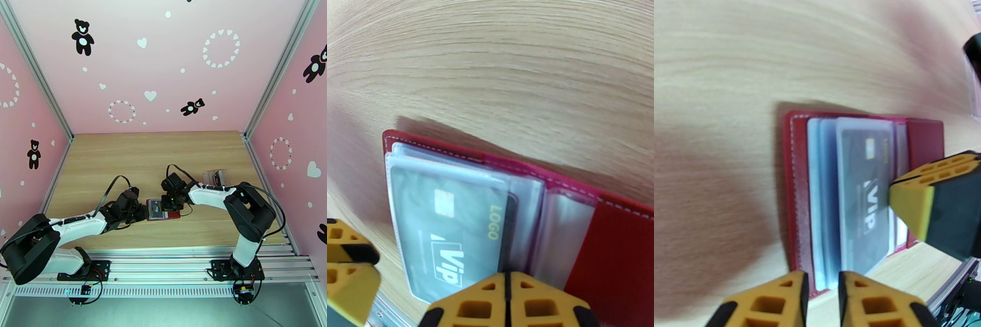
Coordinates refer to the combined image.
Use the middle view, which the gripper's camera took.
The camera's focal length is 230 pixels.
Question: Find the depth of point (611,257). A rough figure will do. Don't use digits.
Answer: six centimetres

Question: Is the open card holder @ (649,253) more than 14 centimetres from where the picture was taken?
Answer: no

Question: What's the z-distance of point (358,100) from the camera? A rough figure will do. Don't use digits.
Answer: thirteen centimetres

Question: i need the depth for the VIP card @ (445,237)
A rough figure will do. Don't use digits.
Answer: nine centimetres

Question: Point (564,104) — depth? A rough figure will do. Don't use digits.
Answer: seven centimetres

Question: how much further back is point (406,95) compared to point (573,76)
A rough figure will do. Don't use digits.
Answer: four centimetres

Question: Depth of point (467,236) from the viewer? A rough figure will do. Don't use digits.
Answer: nine centimetres

